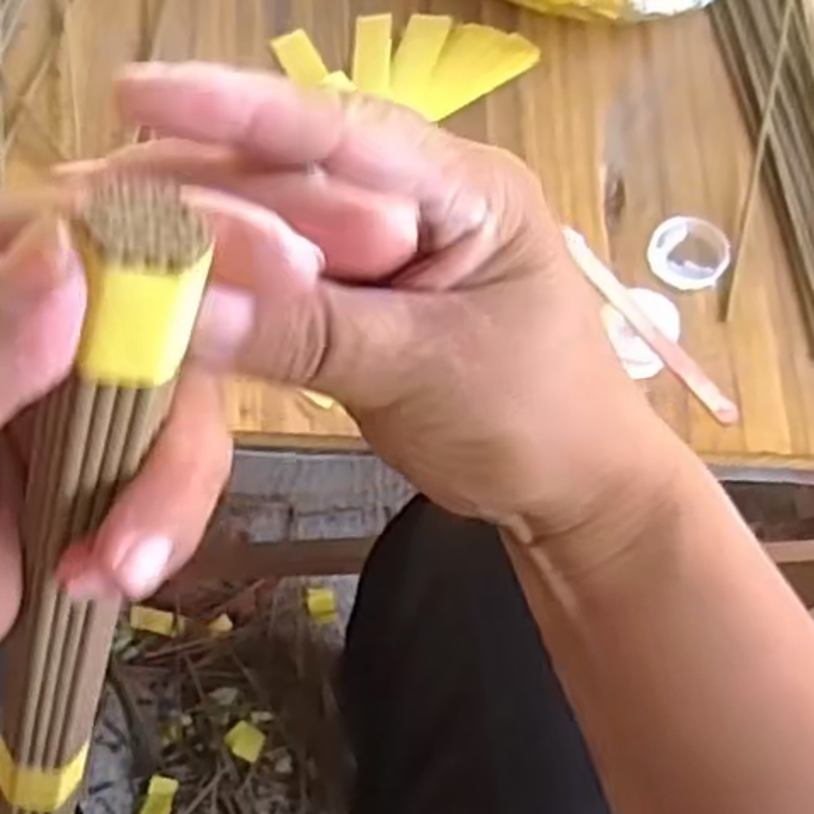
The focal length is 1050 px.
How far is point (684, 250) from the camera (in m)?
0.515
